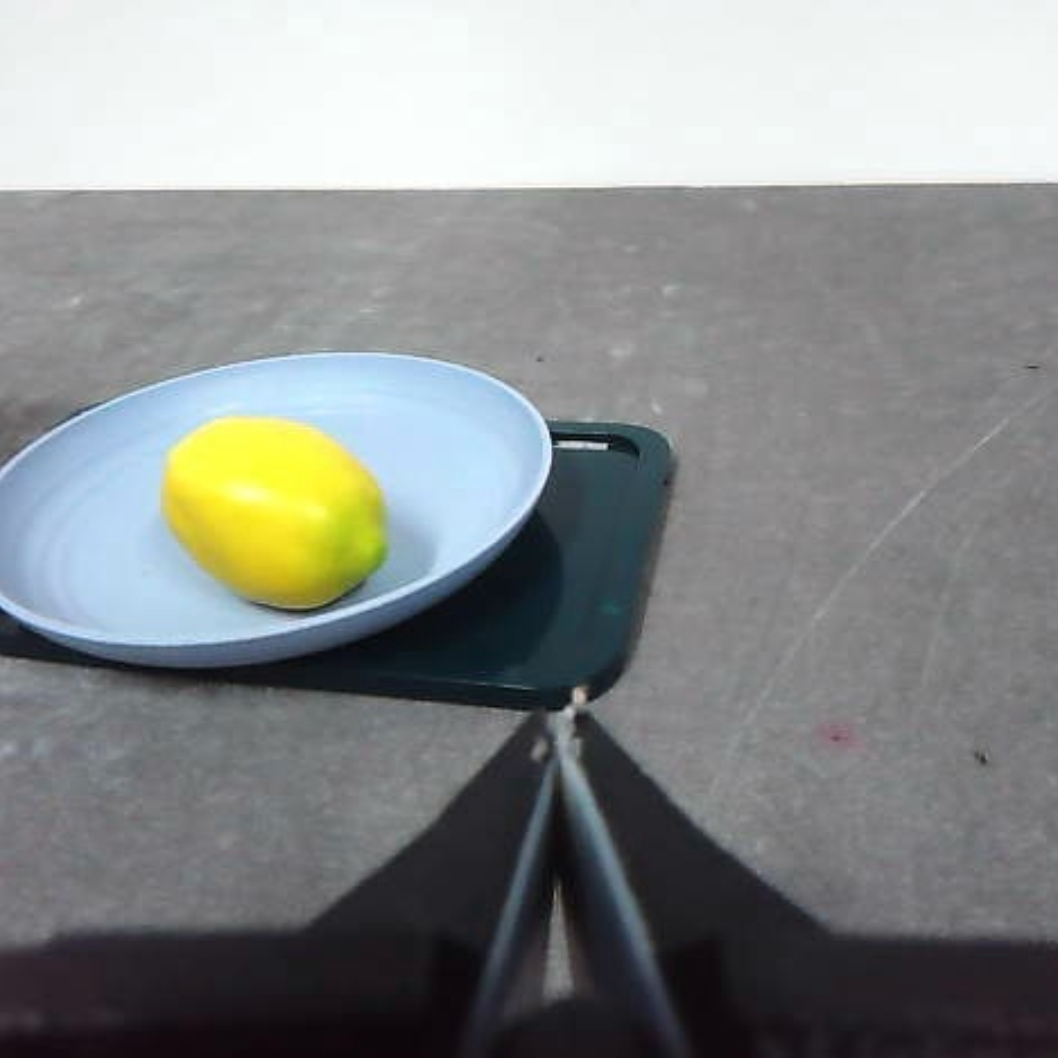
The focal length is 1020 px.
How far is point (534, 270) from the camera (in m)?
0.608
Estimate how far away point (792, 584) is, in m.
0.342
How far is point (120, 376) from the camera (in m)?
0.515
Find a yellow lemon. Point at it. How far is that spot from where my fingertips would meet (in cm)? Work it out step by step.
Where the fingertips would meet: at (566, 784), depth ≈ 12.3 cm
Yellow lemon: at (274, 509), depth ≈ 30.6 cm
Forward = object depth - fingertip depth = 30.6 - 12.3 = 18.3 cm
Right of the fingertips ≈ -8.6 cm
Down from the fingertips ≈ -3.9 cm
Straight-line distance = sqrt(forward^2 + right^2 + down^2) = sqrt(18.3^2 + (-8.6)^2 + (-3.9)^2) = 20.6 cm
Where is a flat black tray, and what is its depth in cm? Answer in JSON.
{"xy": [577, 600], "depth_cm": 33.3}
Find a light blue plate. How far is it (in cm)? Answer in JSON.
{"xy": [460, 453], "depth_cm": 39.7}
